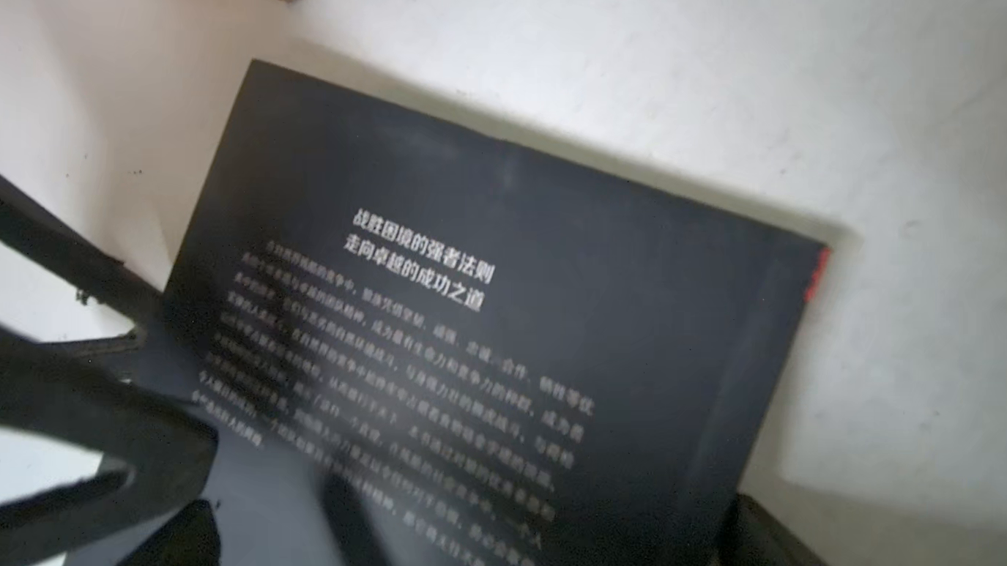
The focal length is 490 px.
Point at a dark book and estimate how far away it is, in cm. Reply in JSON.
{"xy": [474, 340], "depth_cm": 10.8}
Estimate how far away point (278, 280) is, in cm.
13.1
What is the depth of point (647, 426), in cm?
9.4
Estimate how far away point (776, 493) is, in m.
0.098
